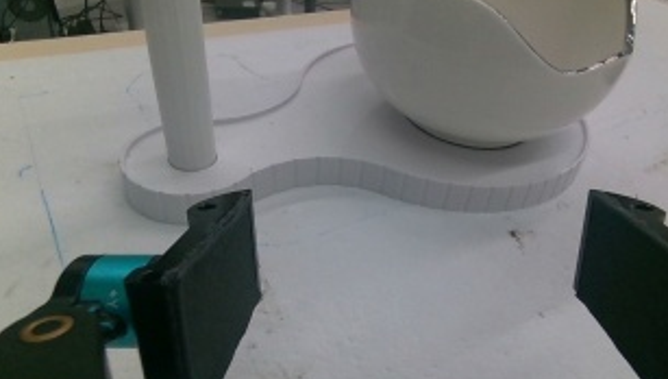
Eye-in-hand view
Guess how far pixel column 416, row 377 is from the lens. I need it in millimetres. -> 150mm
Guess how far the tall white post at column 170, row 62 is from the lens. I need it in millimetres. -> 181mm
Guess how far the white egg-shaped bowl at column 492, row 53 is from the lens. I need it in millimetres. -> 178mm
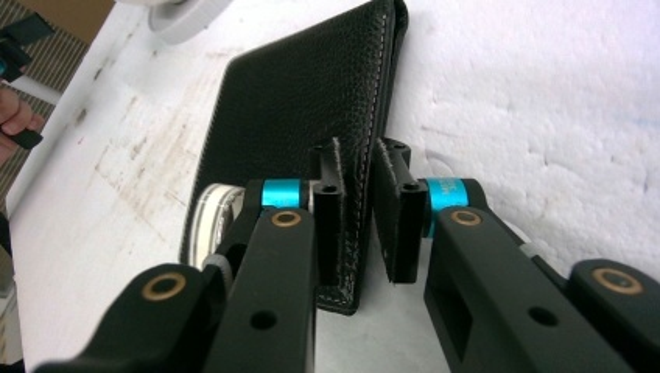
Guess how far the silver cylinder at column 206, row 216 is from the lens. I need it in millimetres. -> 90mm
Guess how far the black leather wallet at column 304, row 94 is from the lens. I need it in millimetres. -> 129mm
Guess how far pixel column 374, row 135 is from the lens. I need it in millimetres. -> 103mm
